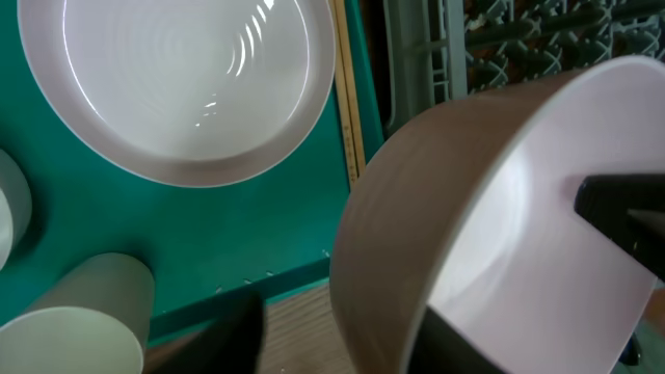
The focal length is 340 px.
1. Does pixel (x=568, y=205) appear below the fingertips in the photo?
No.
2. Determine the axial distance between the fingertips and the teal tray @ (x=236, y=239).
About 16.0cm.
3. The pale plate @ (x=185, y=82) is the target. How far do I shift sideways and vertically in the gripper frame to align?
Move the gripper 10.3cm to the left and 3.5cm up.
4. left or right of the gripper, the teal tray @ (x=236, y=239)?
Easy: left.
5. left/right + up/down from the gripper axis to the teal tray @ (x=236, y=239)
Aligning the claw with the teal tray @ (x=236, y=239) in gripper coordinates takes 7.9cm to the left and 8.8cm down.
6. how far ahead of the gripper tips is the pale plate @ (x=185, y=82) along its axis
Roughly 17.1cm ahead of the tips.
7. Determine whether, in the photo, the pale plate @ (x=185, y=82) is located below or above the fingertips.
The pale plate @ (x=185, y=82) appears above the fingertips in the photo.
